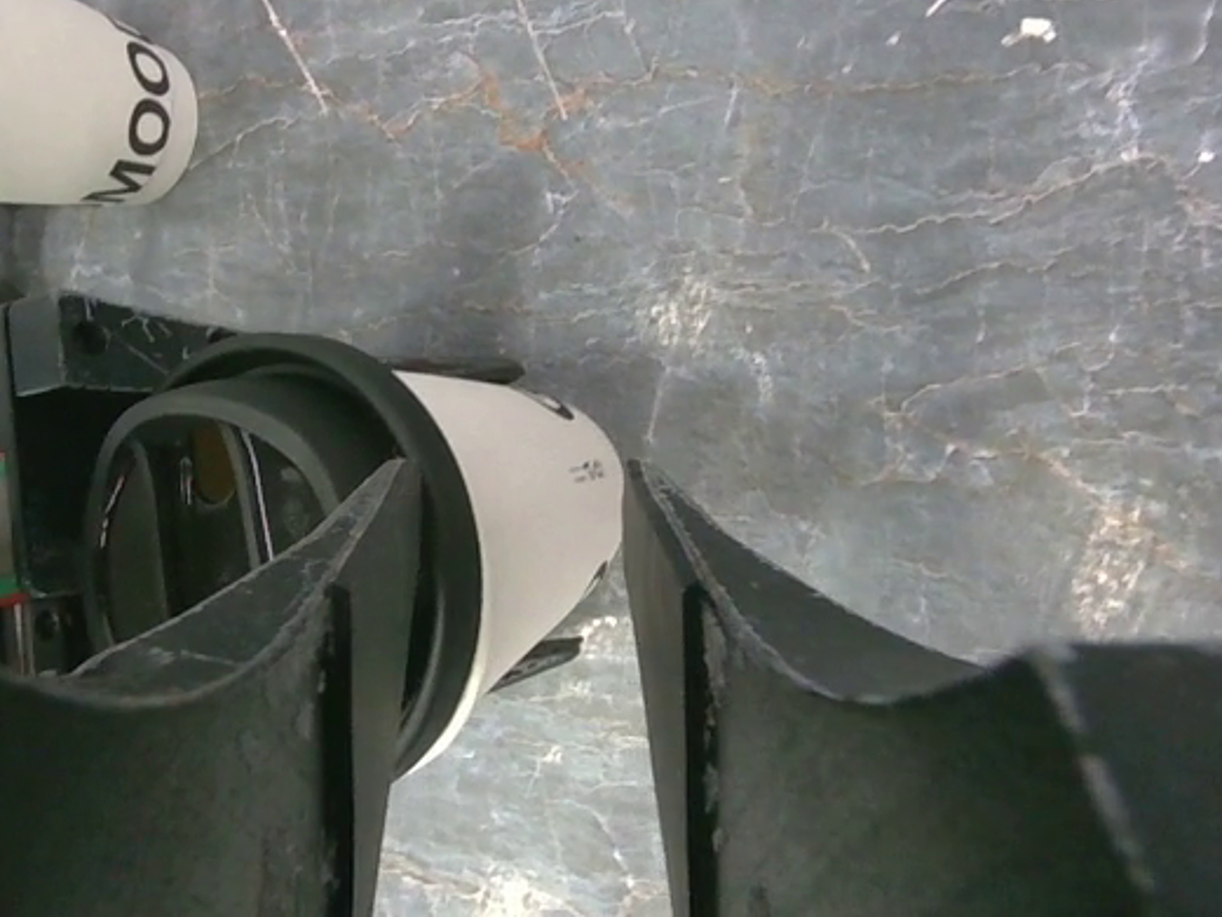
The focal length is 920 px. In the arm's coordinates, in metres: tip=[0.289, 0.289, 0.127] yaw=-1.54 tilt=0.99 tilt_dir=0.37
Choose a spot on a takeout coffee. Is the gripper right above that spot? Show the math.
Takeout coffee: at (526, 481)
Spot straight below the gripper: (713, 446)
Error right in the image ≈ -0.018 m
Error up in the image ≈ -0.003 m
Image right, in the arm's axes = (cos(yaw), sin(yaw)) = (cos(-1.54), sin(-1.54)) = (0.031, -1.000)
Image up, in the arm's axes = (-sin(yaw), cos(yaw)) = (1.000, 0.031)
Move = error right * image right + error up * image up = -0.018 * (0.031, -1.000) + (-0.003) * (1.000, 0.031) = (-0.004, 0.018) m
Target = tip + move = (0.289, 0.289) + (-0.004, 0.018) = (0.285, 0.307) m
Distance to move = sqrt((-0.004)^2 + 0.018^2) = 0.018 m
Lined up (within 0.02 m)? 0.018 < 0.02, so yes
